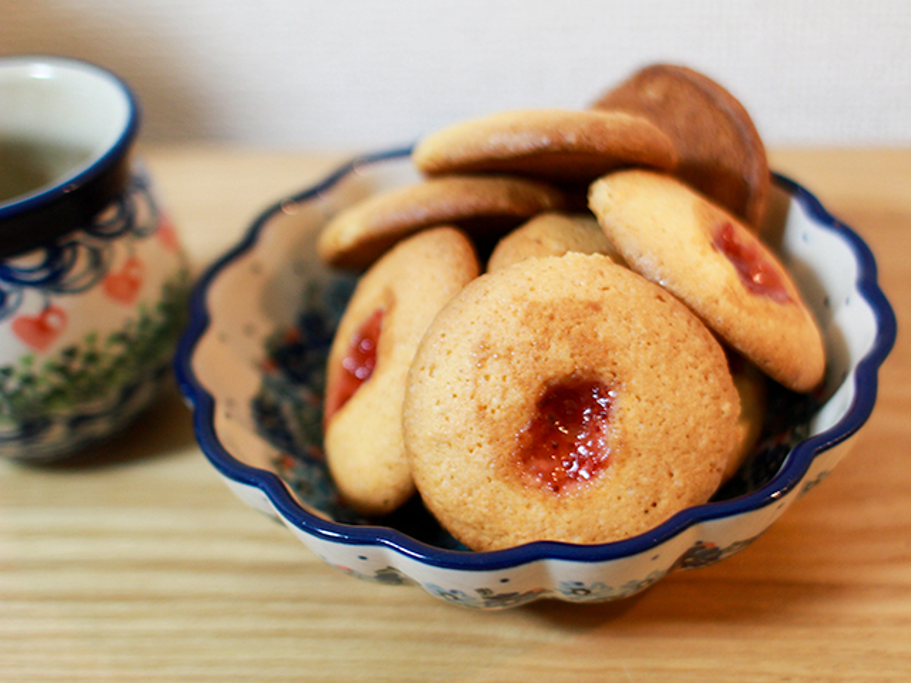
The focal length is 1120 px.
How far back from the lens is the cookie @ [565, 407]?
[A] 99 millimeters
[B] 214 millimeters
[B]
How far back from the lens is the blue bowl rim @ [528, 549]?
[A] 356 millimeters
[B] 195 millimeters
[B]
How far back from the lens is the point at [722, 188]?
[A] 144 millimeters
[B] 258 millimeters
[B]
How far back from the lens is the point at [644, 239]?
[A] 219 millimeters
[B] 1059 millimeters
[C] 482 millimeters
[A]
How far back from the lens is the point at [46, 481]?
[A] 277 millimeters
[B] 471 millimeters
[A]
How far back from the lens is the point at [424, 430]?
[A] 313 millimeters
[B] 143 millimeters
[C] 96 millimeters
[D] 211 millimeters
[D]
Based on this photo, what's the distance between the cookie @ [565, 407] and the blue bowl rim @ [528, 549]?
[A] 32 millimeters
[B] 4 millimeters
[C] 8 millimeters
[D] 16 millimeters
[A]
